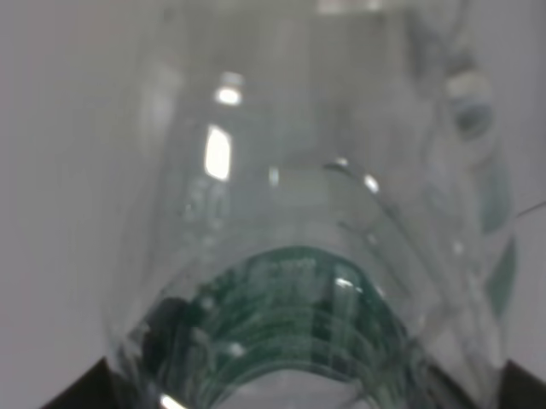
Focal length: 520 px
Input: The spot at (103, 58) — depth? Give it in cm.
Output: It's 27.5 cm away.
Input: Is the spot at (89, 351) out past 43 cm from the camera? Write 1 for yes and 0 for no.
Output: 0
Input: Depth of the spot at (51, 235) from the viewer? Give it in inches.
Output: It's about 12.1 in away.
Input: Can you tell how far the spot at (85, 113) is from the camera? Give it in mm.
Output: Around 281 mm.
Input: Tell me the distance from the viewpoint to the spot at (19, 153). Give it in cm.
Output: The depth is 27.9 cm.
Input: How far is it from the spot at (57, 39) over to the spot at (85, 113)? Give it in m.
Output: roughly 0.039 m
